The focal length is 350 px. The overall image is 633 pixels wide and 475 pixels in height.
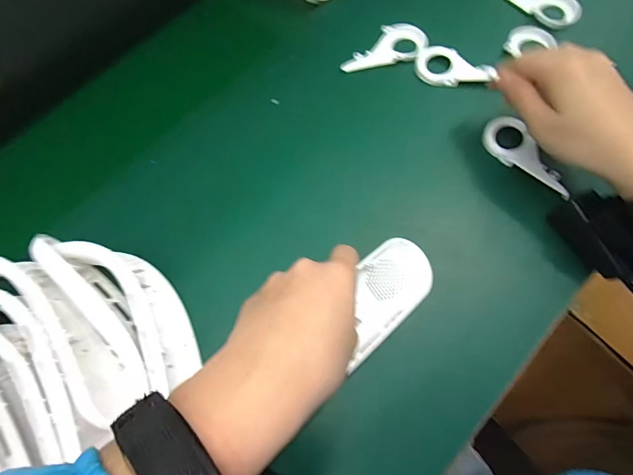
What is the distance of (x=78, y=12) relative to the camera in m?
1.235

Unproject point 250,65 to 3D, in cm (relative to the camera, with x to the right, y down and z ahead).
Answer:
(-7.3, -18.8, 38.4)

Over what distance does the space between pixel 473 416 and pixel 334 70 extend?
354mm

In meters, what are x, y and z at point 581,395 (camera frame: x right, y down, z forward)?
(0.368, 0.220, 0.487)

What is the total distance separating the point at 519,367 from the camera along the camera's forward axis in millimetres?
277

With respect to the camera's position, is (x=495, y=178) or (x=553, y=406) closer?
(x=495, y=178)

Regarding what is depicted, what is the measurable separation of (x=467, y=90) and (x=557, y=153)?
0.130 m

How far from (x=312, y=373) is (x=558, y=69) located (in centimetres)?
27.7

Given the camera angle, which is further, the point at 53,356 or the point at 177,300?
the point at 177,300

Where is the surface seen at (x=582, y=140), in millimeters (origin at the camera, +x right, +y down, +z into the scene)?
(193, -70, 253)

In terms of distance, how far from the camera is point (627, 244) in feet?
0.867

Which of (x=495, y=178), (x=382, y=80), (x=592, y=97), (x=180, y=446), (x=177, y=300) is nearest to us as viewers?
(x=180, y=446)

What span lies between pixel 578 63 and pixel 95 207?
429mm

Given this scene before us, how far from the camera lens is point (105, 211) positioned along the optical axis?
0.347 metres

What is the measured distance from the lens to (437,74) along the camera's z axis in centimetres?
36.4

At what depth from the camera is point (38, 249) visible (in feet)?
0.922

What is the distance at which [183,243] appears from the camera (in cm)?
36.5

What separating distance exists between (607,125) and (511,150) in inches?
3.69

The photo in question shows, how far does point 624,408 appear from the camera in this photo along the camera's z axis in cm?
44.1

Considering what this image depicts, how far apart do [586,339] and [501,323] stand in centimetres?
27.2

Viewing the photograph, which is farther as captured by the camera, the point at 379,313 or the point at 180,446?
the point at 379,313

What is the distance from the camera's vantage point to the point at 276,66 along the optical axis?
1.260ft

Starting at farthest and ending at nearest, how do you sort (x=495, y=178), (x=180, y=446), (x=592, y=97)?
(x=495, y=178)
(x=592, y=97)
(x=180, y=446)
